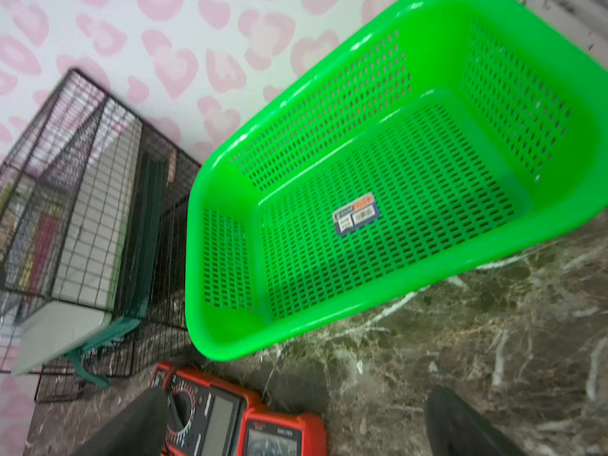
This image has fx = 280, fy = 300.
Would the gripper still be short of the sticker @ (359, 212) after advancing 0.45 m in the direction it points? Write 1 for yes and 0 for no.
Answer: 0
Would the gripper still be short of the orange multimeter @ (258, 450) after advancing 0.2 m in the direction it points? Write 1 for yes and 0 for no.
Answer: 0
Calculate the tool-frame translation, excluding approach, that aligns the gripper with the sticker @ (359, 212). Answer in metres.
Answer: Move 0.076 m to the right and 0.026 m down.
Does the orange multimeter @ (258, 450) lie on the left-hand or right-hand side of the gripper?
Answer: I'm going with left.
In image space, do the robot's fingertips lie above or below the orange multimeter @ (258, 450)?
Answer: In the image, the robot's fingertips are above the orange multimeter @ (258, 450).
